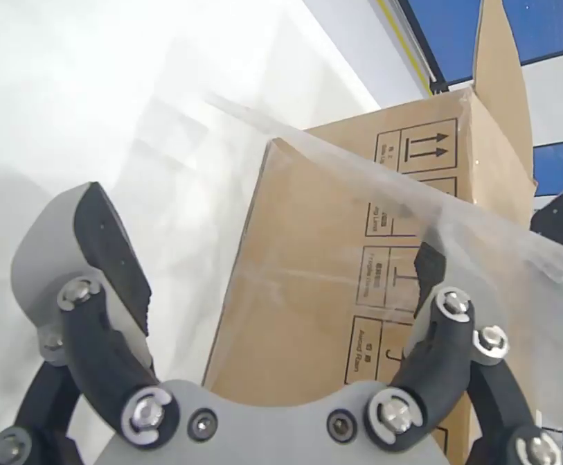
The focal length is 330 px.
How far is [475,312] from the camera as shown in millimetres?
88

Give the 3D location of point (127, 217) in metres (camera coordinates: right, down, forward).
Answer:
(-0.091, -0.008, 0.192)

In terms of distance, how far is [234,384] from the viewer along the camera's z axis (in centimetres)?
21.3

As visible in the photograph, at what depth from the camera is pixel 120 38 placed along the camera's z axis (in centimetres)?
18.6

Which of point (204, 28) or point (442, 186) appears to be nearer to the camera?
point (442, 186)

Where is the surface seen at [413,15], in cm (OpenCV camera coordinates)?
(97.2, -158.8, 225.1)

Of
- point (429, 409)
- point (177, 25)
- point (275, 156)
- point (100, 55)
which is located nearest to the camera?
point (429, 409)

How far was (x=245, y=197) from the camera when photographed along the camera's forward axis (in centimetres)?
26.6

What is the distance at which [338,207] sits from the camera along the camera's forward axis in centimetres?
20.8

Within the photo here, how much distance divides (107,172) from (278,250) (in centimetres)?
11.8

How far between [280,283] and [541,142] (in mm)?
4116

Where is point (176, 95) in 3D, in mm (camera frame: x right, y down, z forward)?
(-73, -94, 218)

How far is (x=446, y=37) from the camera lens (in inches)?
93.64

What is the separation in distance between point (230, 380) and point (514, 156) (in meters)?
0.24

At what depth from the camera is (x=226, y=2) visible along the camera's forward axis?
0.825 ft

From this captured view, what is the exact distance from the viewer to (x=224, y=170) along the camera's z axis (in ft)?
0.82

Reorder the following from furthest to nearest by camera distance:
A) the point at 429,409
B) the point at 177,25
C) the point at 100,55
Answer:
1. the point at 177,25
2. the point at 100,55
3. the point at 429,409

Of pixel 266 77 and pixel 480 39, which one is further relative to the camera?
pixel 266 77

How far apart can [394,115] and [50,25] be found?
0.675 feet

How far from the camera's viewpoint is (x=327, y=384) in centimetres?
17.5

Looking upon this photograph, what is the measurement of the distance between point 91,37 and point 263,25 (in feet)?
0.54

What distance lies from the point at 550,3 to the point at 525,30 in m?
0.24

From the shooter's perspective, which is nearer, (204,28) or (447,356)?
(447,356)
